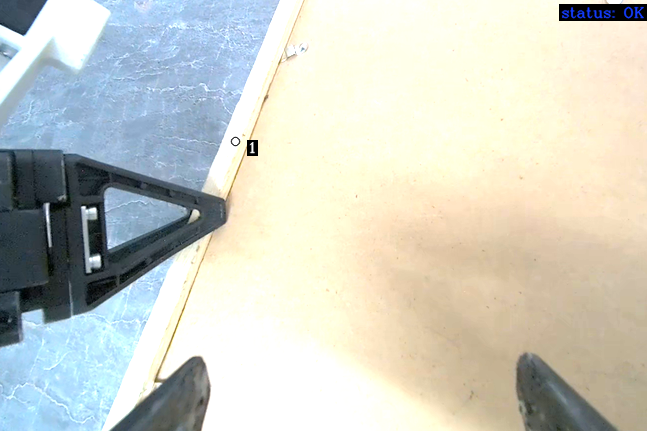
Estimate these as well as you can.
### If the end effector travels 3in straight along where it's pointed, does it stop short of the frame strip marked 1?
Yes.

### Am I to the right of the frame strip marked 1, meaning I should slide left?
Yes.

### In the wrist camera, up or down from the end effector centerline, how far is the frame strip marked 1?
Up: 0.4in.

